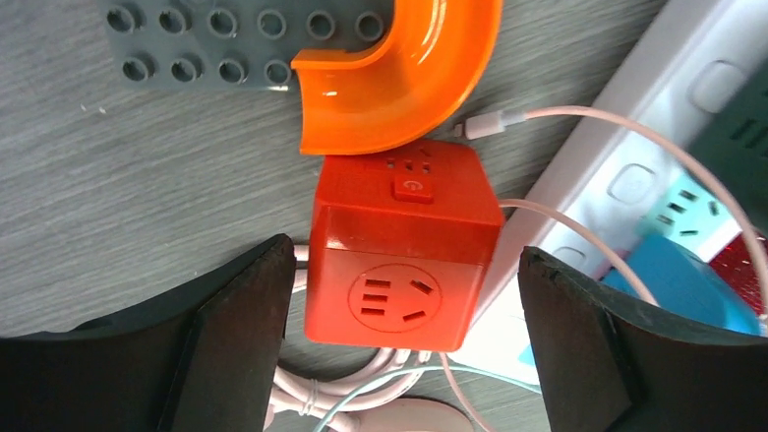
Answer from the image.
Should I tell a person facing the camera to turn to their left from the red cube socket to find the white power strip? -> Yes
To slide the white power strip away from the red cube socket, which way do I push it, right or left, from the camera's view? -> Right
